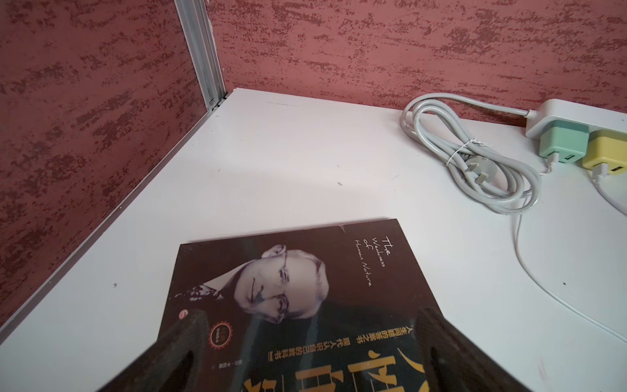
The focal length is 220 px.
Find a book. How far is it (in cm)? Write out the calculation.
Position in the image: (305, 271)
Edge pixels: (165, 305), (437, 305)
Apparent span = 437 - 165 = 272 px
Actual span ≈ 21.3 cm
Depth = focal length · actual span / apparent span = 220 · 21.3 / 272 = 17.2 cm
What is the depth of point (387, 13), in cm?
32.7
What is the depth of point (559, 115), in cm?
31.2
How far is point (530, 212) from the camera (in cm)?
25.9
